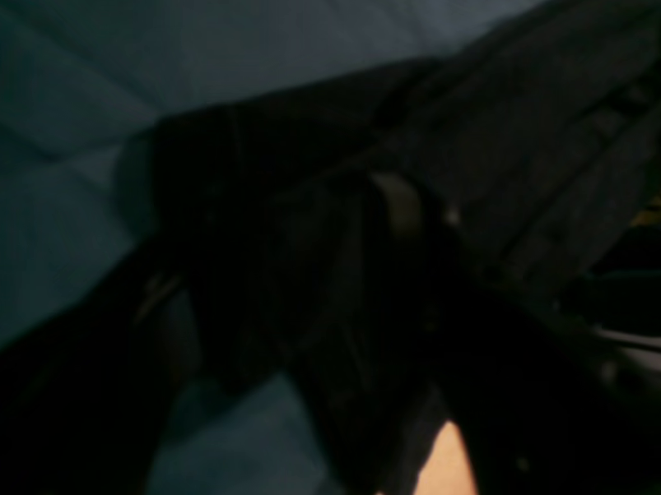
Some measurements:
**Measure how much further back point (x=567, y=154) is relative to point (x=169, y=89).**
Approx. 17.3 cm

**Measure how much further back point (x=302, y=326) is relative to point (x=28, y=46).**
Approx. 5.9 cm

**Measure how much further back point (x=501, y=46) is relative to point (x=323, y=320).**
Approx. 7.3 cm

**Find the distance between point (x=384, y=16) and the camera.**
Approx. 21.5 cm

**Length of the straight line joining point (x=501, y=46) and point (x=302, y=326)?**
Approx. 20.8 cm

